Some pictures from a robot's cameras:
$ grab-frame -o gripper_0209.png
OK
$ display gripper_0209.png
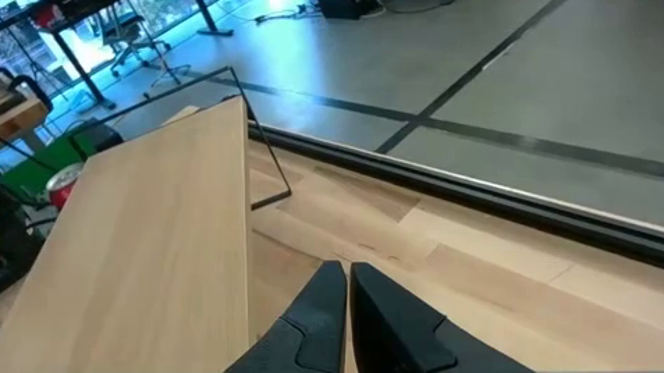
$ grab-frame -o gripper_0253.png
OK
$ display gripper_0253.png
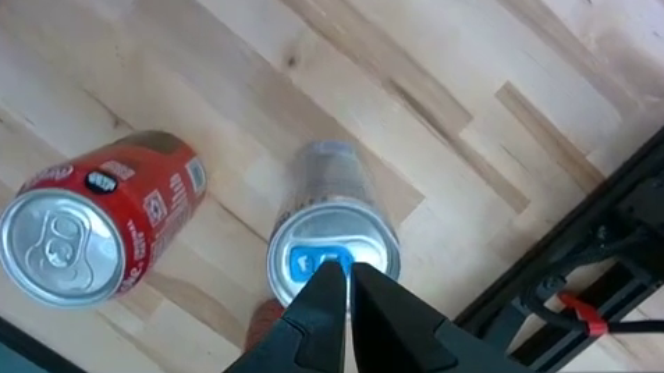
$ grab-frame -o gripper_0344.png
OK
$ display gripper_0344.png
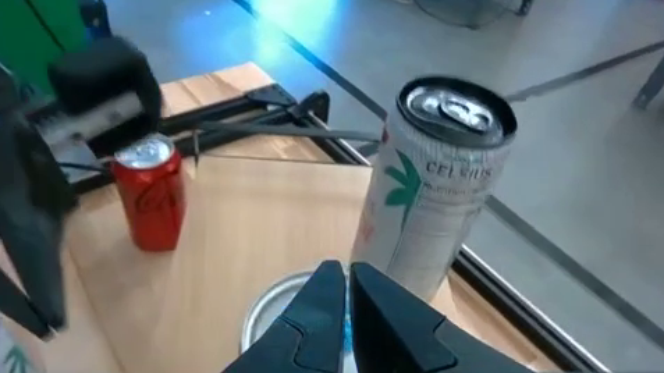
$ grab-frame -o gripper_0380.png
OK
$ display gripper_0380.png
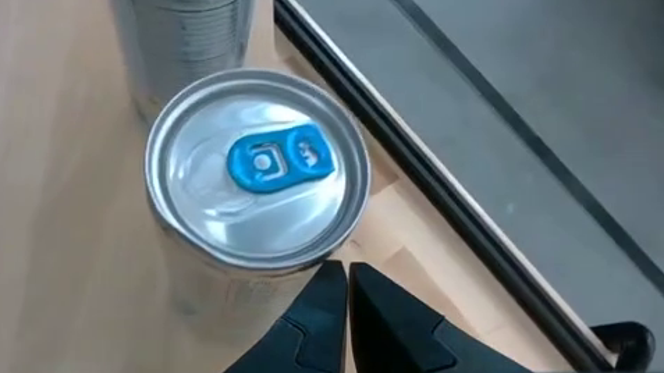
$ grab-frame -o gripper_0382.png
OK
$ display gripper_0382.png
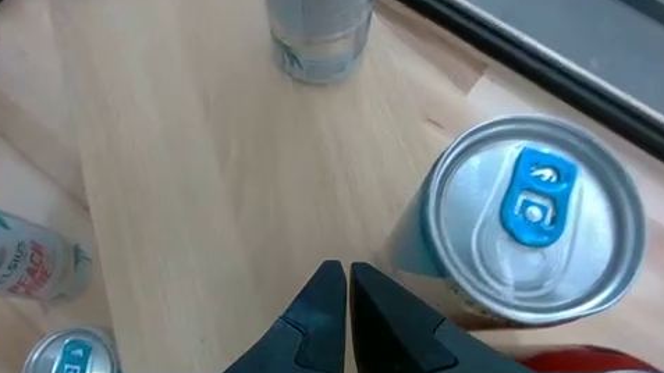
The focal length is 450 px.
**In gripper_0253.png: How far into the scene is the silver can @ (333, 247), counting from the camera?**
The silver can @ (333, 247) sits about 17 centimetres away.

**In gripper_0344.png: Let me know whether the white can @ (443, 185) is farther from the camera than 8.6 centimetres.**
Yes.

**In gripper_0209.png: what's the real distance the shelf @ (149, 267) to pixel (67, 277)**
It's about 7 centimetres.

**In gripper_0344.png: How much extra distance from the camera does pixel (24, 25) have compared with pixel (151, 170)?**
76 centimetres, approximately.

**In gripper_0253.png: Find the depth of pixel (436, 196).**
The camera is 31 centimetres from pixel (436, 196).

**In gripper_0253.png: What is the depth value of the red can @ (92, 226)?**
I'd estimate 18 centimetres.

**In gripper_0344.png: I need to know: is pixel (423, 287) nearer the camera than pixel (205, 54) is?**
Yes.

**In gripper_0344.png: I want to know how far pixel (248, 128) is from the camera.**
63 centimetres from the camera.

